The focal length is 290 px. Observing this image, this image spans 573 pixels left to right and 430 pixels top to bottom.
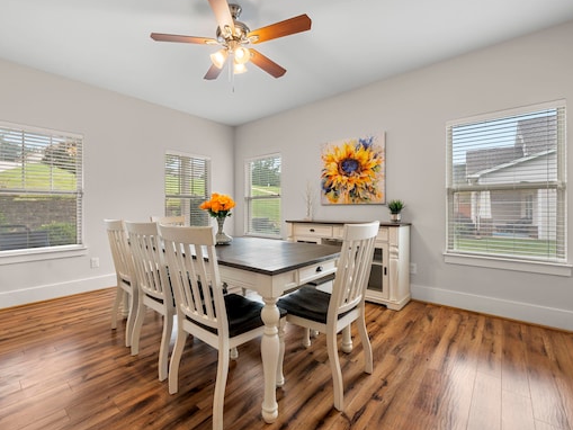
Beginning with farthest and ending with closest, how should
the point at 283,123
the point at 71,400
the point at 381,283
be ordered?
1. the point at 283,123
2. the point at 381,283
3. the point at 71,400

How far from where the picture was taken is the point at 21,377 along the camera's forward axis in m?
1.67

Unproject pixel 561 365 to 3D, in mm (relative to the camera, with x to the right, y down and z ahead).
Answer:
(1856, 1030, 2119)

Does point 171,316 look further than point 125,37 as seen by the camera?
No

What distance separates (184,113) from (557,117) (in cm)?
444

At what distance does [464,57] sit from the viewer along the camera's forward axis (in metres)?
3.19

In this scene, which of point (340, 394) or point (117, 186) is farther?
point (117, 186)

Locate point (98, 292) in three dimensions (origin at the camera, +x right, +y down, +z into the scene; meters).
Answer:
(-2.39, 0.98, 3.43)

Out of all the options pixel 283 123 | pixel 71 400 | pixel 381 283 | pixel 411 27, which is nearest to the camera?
pixel 71 400

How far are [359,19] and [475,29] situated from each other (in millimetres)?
1085

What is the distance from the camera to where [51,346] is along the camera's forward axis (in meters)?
2.07

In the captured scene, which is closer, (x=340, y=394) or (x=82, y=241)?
(x=340, y=394)

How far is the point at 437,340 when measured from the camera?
2.44 meters

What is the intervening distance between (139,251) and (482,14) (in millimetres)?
3254

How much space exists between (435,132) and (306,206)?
73.3 inches

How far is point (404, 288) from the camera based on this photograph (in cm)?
332

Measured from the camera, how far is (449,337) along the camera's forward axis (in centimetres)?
252

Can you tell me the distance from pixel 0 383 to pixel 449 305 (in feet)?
12.7

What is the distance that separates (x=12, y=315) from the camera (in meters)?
2.61

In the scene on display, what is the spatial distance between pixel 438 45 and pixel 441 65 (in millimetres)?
399

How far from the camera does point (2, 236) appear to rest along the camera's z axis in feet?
9.27

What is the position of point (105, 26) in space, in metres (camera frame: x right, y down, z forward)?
(-1.57, -1.62, 2.40)

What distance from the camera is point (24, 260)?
292 cm
